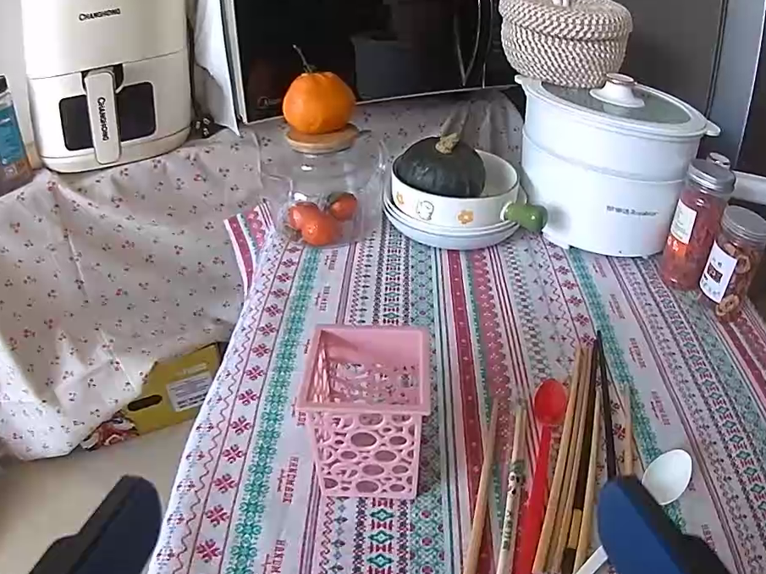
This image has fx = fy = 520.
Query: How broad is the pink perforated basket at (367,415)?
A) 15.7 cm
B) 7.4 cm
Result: B
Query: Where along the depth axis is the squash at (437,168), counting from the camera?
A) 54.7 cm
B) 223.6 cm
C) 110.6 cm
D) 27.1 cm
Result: A
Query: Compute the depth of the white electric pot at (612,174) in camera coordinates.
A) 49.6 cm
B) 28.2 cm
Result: A
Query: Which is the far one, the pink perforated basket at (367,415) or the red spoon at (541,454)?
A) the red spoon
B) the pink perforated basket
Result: A
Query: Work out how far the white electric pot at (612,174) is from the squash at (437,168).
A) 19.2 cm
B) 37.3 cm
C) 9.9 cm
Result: A
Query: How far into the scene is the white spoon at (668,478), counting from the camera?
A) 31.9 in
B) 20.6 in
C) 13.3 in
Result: C
